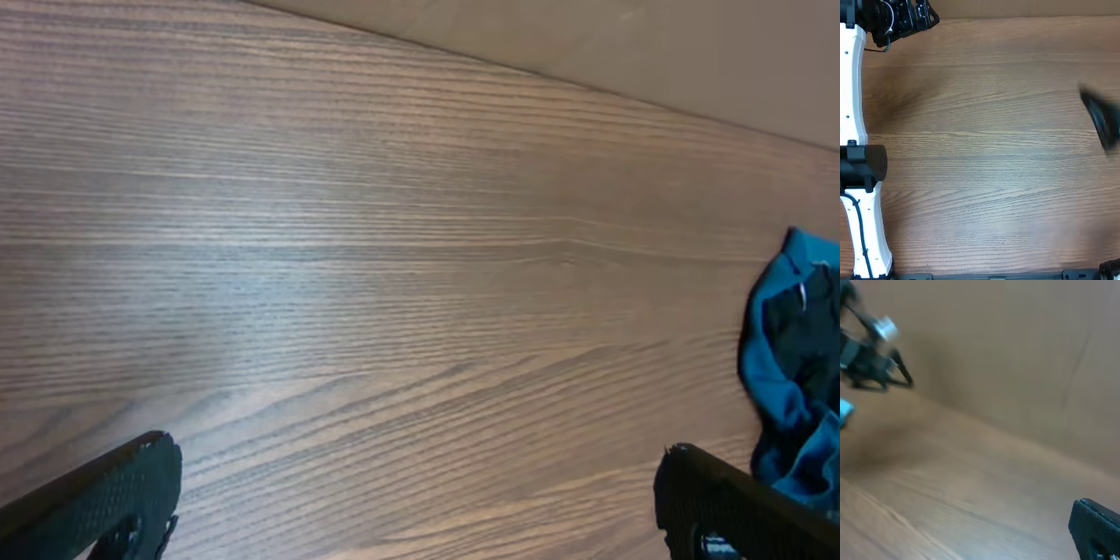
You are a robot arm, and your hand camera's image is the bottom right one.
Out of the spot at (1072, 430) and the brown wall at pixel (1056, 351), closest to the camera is the brown wall at pixel (1056, 351).
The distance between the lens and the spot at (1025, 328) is 57.4 cm.
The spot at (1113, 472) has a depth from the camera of 69.9 cm.
